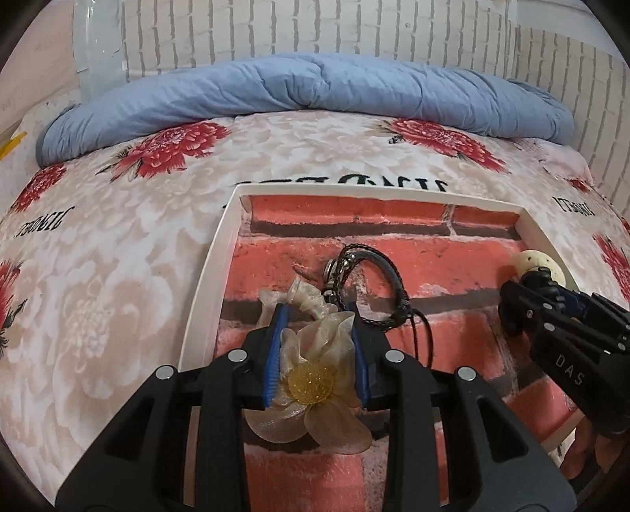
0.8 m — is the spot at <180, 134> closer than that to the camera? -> Yes.
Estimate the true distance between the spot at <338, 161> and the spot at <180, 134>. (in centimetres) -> 35.0 cm.
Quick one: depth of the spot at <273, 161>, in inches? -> 12.1 in.
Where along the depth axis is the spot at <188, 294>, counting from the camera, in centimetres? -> 16.1 cm.
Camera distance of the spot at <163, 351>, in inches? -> 5.0 in.
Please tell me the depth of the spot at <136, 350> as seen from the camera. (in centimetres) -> 12.4 cm.
